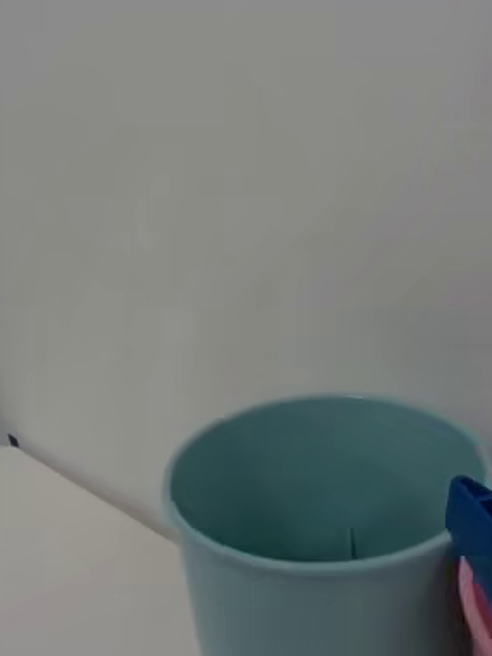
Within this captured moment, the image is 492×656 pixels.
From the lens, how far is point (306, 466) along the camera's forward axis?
1.422 feet

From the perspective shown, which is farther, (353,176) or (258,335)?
(258,335)

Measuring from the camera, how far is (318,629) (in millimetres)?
291

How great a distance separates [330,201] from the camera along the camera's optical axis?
420 millimetres

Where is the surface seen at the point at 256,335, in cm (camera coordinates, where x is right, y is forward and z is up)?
(0.7, 50.5, -0.6)

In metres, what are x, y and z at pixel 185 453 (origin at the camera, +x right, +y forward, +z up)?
(-0.034, 0.381, -0.070)

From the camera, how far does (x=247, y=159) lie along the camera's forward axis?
45.7cm

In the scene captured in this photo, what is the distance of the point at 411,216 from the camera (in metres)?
0.384

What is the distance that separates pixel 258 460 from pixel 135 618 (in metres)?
0.240

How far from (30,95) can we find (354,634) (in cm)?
54.2

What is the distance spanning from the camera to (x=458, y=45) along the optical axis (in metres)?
0.337

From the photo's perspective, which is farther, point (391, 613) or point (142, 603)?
point (142, 603)

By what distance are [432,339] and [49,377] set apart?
1.647 ft

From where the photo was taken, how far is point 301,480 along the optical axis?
1.426 feet

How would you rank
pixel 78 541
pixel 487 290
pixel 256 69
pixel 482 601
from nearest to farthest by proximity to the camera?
1. pixel 482 601
2. pixel 487 290
3. pixel 256 69
4. pixel 78 541

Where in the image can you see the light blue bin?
(320, 584)

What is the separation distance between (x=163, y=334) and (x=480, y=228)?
304mm

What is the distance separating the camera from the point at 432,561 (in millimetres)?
285
